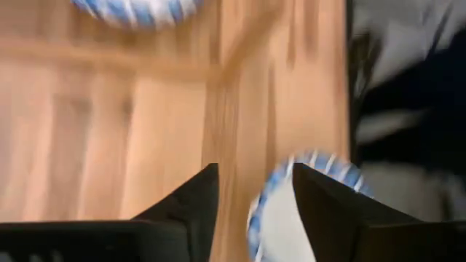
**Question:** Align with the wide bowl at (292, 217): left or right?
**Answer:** right

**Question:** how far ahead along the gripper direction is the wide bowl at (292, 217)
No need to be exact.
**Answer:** 15 cm

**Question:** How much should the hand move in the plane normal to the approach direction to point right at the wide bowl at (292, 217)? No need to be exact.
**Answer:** 6 cm to the right and 15 cm down

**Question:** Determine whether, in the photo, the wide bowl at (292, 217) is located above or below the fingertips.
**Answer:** below

